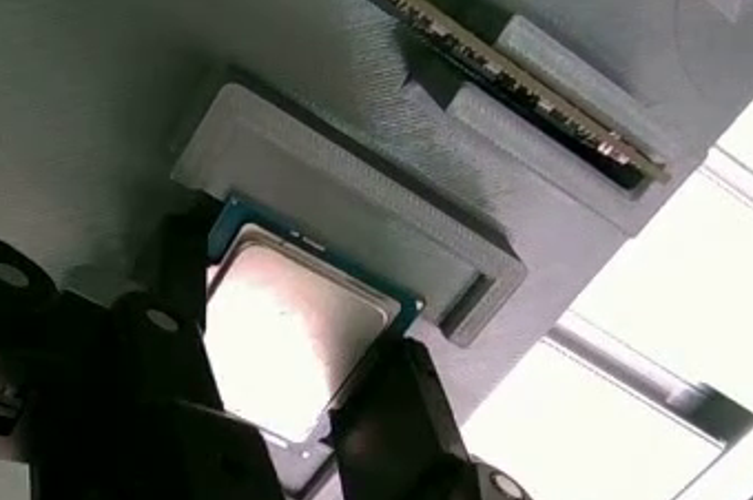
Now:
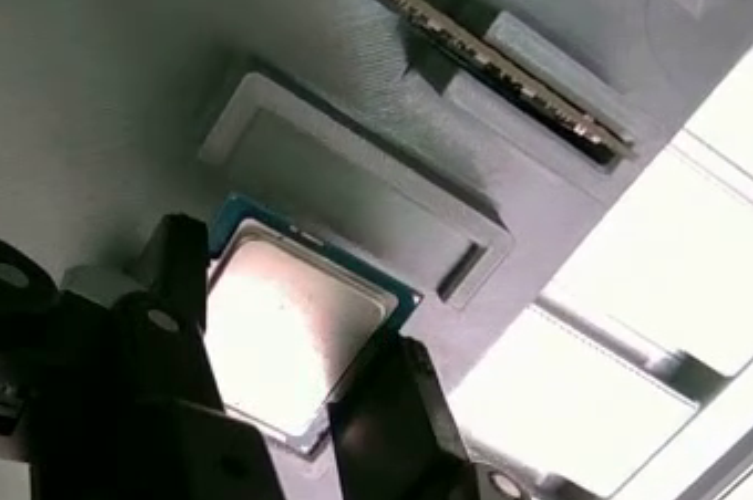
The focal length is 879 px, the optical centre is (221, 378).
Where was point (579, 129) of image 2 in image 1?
[603, 148]
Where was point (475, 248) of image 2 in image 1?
[482, 279]
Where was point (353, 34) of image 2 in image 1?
[345, 40]
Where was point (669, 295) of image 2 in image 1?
[694, 326]
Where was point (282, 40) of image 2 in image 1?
[266, 46]
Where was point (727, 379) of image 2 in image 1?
out of view
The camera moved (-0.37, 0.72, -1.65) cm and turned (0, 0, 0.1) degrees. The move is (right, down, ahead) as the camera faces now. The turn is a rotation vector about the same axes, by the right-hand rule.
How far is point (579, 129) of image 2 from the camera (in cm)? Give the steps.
Match in image 1: (603, 148)
Lens distortion: small
Corrected for the turn = (603, 148) rotated by (0, 0, -0.1) degrees = (603, 147)
Disparity in x = 603 - 579 = 24 px
Pixels from centre = 603 - 221 = 382 px
Depth = (focal length * move right - pixels from centre * move ahead) / disparity = (879 * (-0.37) - 382 * (-1.65)) / 24 = (-325.23 - (-630.3)) / 24 = 305.07 / 24 = 12.7 cm
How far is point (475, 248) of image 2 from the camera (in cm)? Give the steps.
Match in image 1: (482, 279)
Lens distortion: small
Corrected for the turn = (482, 279) rotated by (0, 0, -0.1) degrees = (482, 279)
Disparity in y = 279 - 248 = 31 px
Pixels from centre = 279 - 378 = -99 px
Depth = (focal length * move down - pixels from centre * move ahead) / disparity = (879 * 0.72 - (-99) * (-1.65)) / 31 = (632.88 - 163.35) / 31 = 469.53 / 31 = 15.1 cm
